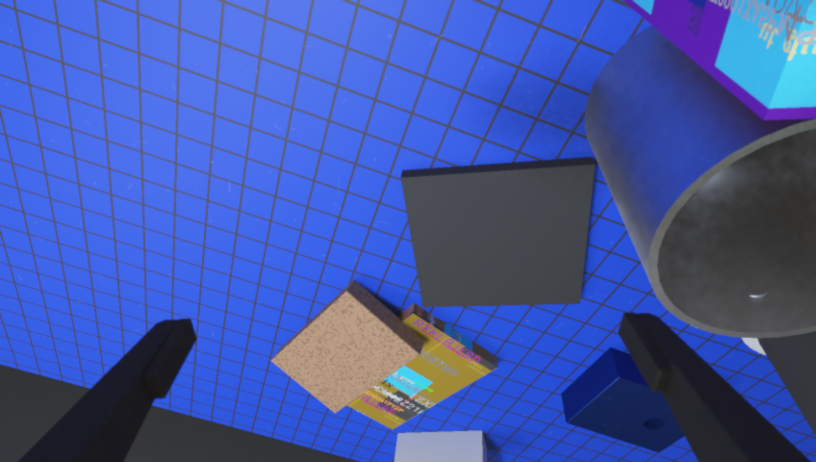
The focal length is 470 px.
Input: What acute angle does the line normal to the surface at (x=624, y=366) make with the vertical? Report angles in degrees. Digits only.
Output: 90
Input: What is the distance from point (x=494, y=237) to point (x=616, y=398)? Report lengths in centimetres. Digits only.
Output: 17
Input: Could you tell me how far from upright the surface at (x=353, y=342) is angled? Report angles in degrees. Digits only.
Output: 77
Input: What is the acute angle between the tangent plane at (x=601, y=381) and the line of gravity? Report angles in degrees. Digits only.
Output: 0
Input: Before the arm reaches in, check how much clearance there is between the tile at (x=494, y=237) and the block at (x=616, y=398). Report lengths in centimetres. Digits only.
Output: 6
